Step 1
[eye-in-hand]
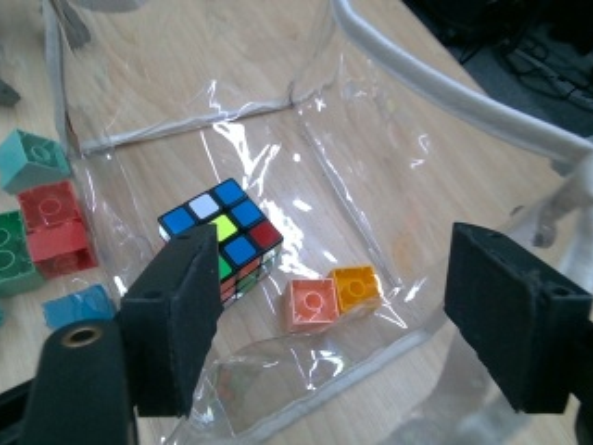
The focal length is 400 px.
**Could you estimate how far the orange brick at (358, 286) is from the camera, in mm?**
288 mm

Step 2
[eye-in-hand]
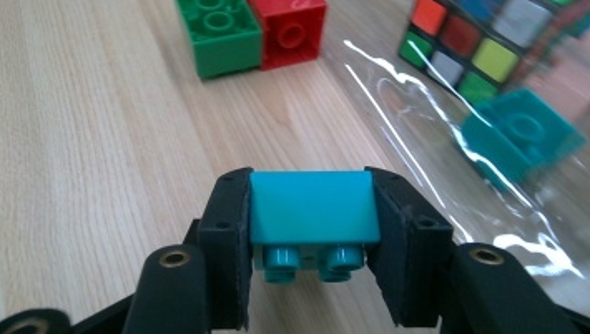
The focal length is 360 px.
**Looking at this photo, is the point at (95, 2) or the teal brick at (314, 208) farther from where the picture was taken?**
the point at (95, 2)

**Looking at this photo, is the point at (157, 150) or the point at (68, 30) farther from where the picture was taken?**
the point at (68, 30)

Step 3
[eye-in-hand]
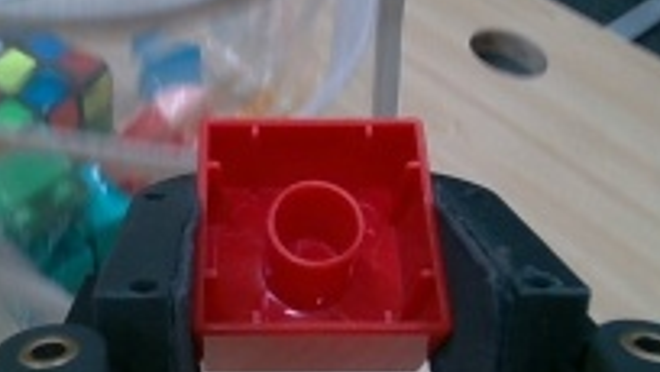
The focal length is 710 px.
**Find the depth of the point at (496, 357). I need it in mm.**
76 mm

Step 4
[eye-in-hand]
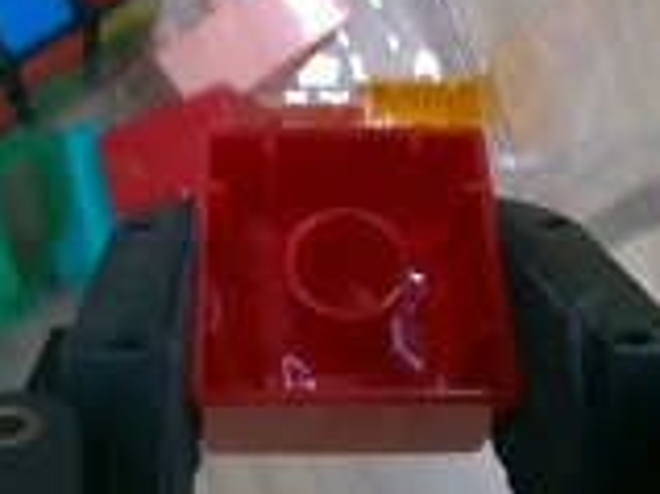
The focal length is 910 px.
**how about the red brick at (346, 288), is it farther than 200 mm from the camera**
nope

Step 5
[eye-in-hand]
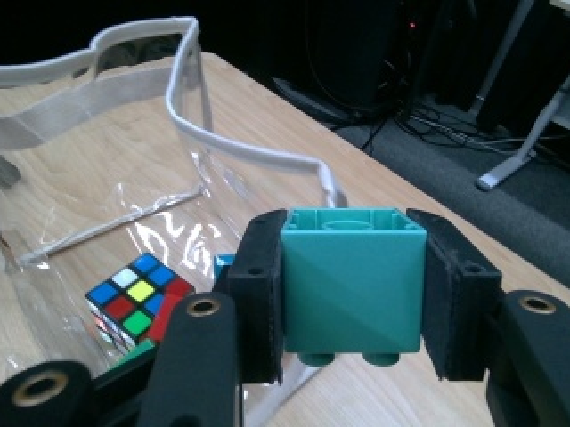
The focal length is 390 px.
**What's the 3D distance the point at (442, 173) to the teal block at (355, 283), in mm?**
1793 mm

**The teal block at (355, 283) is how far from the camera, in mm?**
84 mm

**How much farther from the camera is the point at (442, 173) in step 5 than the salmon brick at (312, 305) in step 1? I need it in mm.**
1448 mm

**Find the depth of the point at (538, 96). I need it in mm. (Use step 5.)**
1863 mm

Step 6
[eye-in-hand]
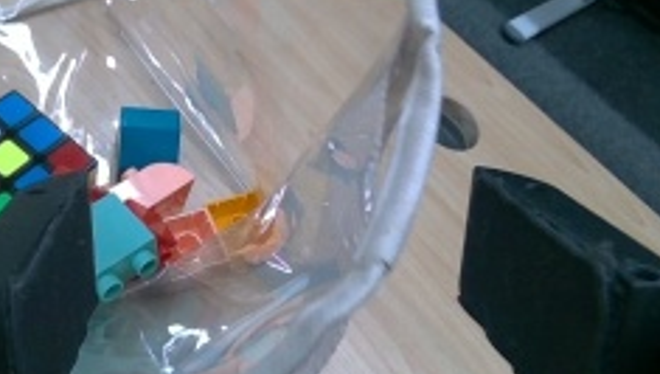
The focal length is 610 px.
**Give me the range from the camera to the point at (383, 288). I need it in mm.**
358 mm

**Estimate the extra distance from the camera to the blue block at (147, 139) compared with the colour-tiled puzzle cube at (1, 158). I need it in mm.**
69 mm

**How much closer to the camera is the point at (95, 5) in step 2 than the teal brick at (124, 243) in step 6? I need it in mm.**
50 mm

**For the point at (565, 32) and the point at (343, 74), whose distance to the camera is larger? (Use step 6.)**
the point at (565, 32)

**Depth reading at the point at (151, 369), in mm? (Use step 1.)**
69 mm

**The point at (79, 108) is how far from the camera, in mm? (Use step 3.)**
272 mm

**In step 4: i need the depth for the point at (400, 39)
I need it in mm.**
255 mm

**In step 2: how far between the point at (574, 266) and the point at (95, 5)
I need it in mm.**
260 mm

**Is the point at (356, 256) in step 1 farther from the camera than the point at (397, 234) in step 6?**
yep

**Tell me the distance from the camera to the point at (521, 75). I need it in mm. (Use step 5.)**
1827 mm

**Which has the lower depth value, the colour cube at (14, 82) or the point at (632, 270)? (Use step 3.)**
the colour cube at (14, 82)

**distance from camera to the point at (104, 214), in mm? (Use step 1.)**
292 mm

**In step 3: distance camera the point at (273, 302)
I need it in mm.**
96 mm

